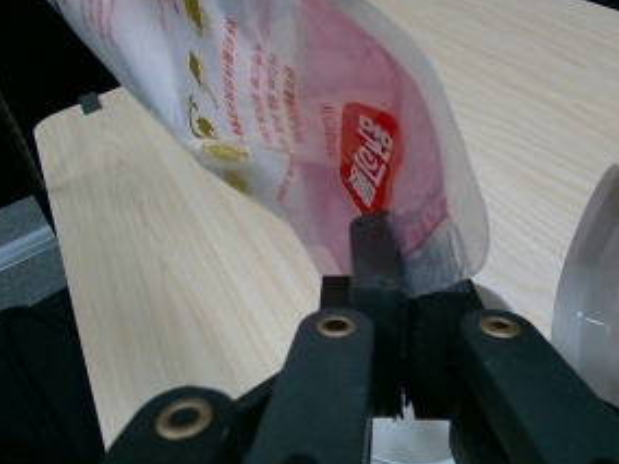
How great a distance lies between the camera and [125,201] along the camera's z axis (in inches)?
16.80

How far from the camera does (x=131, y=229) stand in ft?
1.307

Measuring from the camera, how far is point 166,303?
339 mm

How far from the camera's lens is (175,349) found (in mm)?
312

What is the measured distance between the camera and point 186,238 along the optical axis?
1.239 feet

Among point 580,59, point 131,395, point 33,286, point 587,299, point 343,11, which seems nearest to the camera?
point 343,11

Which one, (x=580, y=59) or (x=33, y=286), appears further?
(x=33, y=286)

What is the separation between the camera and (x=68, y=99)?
3.774 feet

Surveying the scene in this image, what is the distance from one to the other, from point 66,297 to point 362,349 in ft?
1.576

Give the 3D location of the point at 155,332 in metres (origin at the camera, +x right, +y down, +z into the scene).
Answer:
(-0.101, 0.067, 0.325)

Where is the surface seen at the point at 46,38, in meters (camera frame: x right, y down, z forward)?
(-0.560, -0.417, 1.049)

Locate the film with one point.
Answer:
(290,103)

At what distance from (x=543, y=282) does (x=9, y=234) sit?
1517 mm

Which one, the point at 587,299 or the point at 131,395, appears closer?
the point at 587,299

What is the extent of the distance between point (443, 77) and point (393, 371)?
0.426 m

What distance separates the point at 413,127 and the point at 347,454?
6.3 centimetres

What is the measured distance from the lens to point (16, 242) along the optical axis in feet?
4.525

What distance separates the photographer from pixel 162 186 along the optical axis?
1.410 ft
